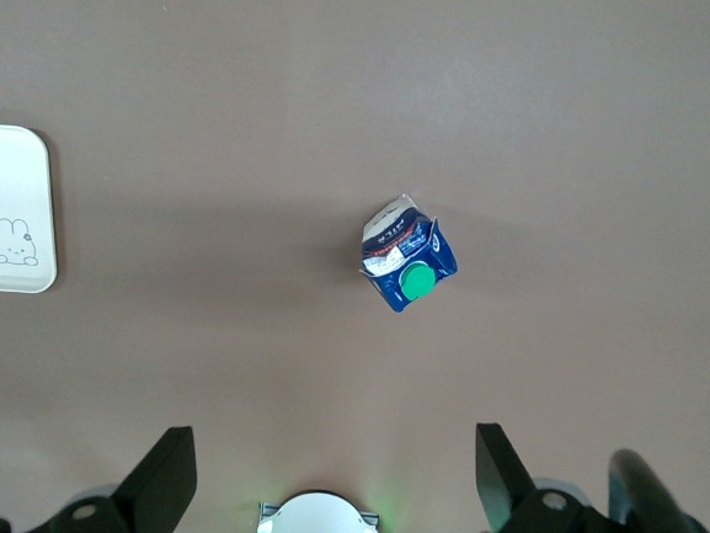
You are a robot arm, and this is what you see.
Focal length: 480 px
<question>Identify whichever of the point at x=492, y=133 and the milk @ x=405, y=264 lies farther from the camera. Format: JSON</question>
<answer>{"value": "point at x=492, y=133"}</answer>
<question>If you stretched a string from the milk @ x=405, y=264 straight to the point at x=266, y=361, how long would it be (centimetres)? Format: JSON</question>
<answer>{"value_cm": 33.0}</answer>
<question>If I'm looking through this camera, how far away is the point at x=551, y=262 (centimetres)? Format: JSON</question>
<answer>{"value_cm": 63.4}</answer>
